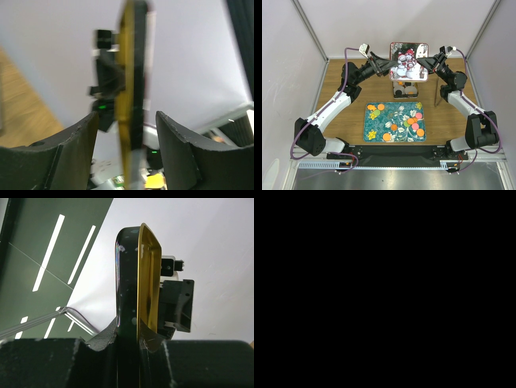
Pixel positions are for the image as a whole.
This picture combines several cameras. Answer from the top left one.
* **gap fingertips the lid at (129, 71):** 5 centimeters.
